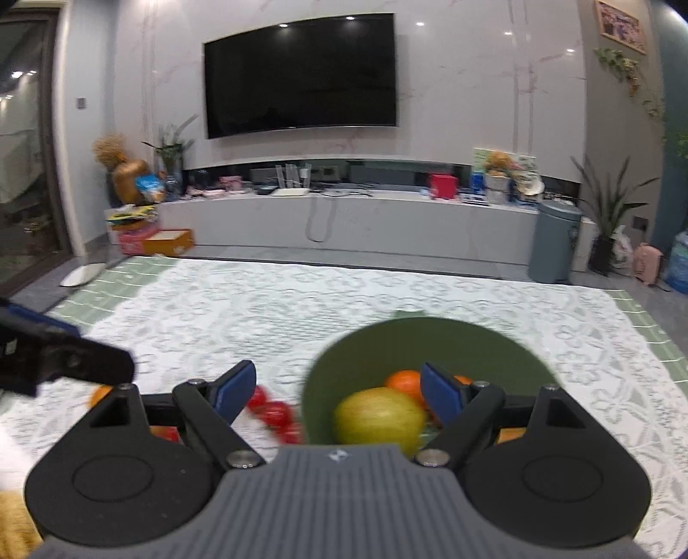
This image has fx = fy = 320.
**Question:** Is the point at x=321, y=235 nearer the camera than the point at x=405, y=426, or is it the reverse?
**Answer:** point at x=405, y=426

**Question:** What is the direct line distance between the point at x=258, y=230 and the point at x=498, y=415 (meters)? Just the number.
**Answer:** 1.92

**Question:** Could you work out the distance between the point at x=477, y=212 and the point at x=304, y=165 (meters)? Just the number.
**Answer:** 1.07

